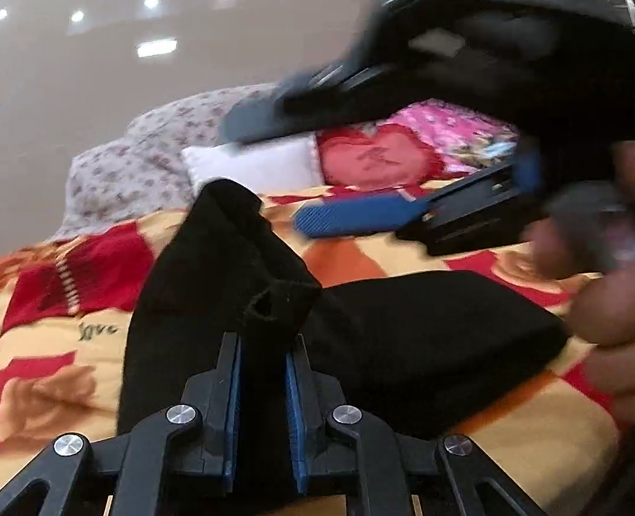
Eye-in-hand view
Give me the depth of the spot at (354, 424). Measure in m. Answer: 0.076
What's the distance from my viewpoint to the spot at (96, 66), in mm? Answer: 1114
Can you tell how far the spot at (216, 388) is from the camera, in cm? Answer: 8.7
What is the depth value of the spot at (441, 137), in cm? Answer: 134.0
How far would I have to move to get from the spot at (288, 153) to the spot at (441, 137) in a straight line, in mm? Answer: 665
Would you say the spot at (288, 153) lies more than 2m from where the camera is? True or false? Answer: false
